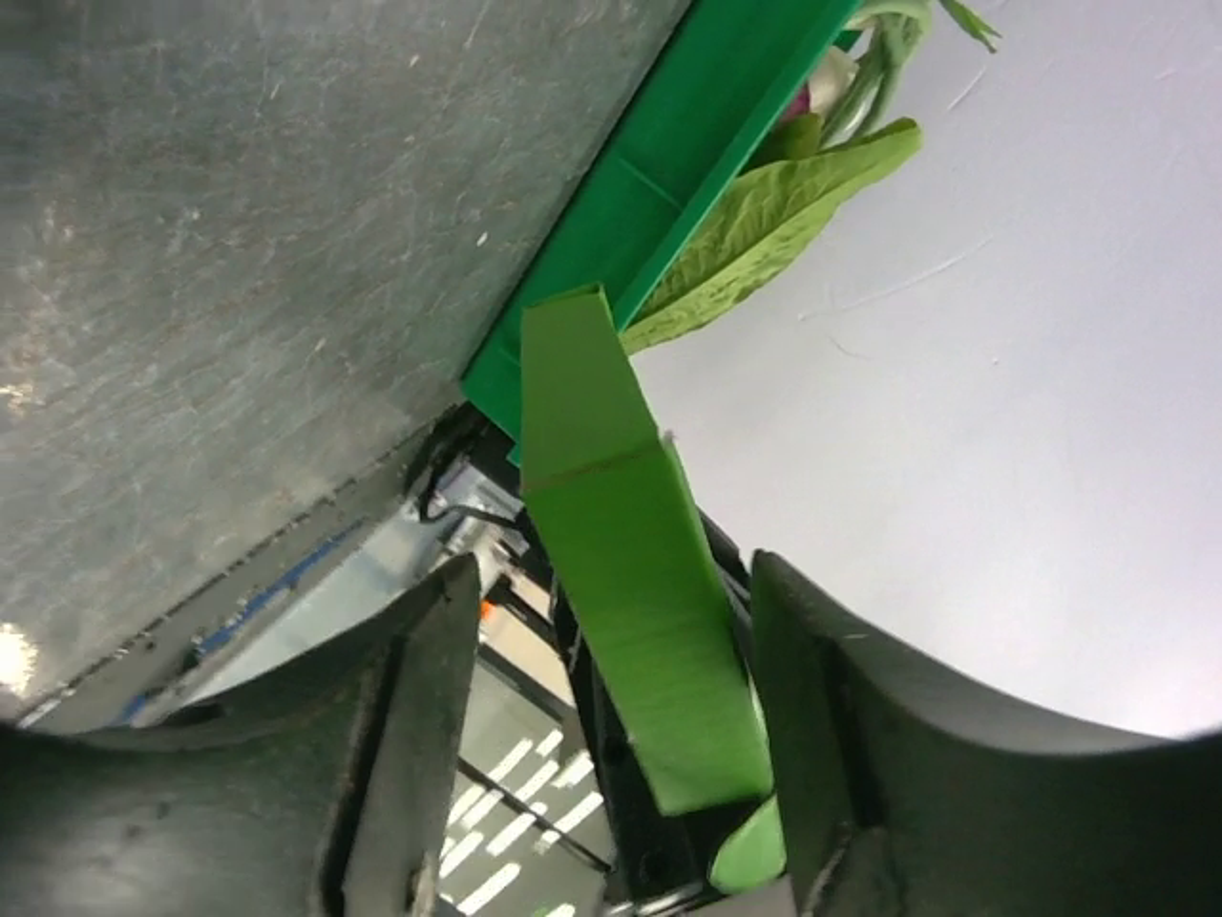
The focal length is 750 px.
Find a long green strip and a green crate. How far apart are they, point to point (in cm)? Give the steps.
Long green strip: at (604, 488), depth ≈ 12.3 cm
Green crate: at (736, 62), depth ≈ 33.8 cm
Difference in the image plane ≈ 19.3 cm
Depth difference = 33.8 − 12.3 = 21.5 cm
Straight-line distance = √(difference in the image plane² + depth difference²) = √(19.3² + 21.5²) = 28.9 cm
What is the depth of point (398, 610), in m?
0.109
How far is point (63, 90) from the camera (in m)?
0.101
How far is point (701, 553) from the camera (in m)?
0.130
